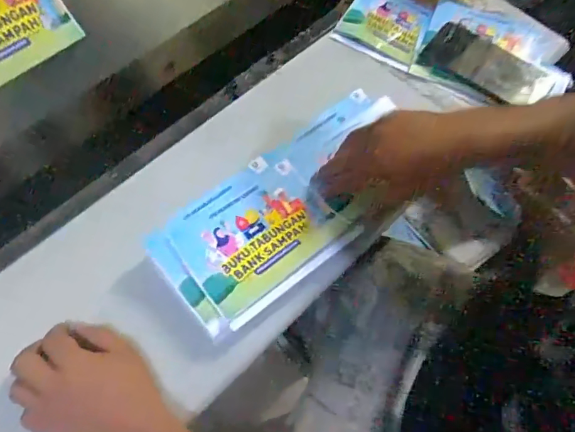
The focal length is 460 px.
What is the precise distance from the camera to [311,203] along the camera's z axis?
1.608 ft

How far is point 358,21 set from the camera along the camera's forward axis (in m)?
0.637

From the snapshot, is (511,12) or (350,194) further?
(511,12)

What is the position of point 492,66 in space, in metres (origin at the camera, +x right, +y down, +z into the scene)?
(0.271, -0.198, 0.614)

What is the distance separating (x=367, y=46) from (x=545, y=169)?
0.297 meters

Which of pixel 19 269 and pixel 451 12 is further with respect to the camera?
pixel 451 12

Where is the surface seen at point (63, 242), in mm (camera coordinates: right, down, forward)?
(-245, 28, 507)

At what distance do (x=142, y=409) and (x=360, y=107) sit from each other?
39.1 cm

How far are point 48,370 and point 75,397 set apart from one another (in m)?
0.034

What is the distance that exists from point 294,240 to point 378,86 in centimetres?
26.2

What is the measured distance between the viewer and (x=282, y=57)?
2.562 feet

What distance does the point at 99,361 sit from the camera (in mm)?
413

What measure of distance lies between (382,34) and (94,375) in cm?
54.1

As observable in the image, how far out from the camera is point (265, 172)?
49.8 cm

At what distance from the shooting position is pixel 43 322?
47.7 centimetres

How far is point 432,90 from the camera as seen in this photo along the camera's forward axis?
605mm

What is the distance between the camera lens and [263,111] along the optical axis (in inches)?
23.52

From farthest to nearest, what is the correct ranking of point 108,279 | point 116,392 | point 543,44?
point 543,44 > point 108,279 > point 116,392

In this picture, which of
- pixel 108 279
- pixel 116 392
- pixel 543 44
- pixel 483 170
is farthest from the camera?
pixel 543 44

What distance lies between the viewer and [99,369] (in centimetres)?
41.2

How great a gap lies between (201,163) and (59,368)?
0.897 feet

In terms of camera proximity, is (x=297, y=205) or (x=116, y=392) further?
(x=297, y=205)

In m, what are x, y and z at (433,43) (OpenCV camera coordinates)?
(0.196, -0.232, 0.625)
